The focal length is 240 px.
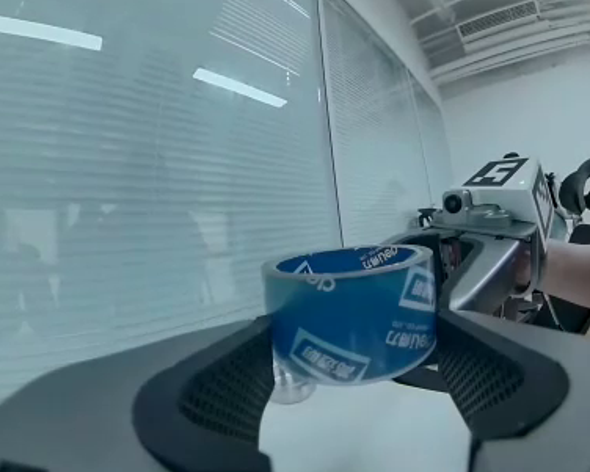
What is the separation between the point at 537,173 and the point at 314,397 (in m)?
0.470

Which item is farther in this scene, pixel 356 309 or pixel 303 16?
pixel 303 16

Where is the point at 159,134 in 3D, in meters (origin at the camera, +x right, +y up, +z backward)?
(-0.283, 0.192, -0.438)

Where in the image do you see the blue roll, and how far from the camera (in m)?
(352, 317), 0.076 m

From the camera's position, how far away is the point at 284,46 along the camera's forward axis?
64.5 cm

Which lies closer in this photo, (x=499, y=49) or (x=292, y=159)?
(x=292, y=159)

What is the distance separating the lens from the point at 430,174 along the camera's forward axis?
154.9 centimetres

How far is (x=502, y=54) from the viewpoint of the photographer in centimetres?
137.9

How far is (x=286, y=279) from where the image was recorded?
0.085 meters

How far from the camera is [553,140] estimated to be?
1.408 meters

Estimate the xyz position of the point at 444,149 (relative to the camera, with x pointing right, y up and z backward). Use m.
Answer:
(1.538, 0.872, -2.005)

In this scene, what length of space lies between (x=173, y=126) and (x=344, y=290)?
1.731 feet

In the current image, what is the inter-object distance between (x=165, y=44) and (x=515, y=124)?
308.4 centimetres

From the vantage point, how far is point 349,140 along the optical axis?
86.0cm

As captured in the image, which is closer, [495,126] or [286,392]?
[286,392]

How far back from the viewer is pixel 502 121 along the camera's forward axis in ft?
5.818

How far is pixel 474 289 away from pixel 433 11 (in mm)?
2899

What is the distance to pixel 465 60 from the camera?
1668 mm
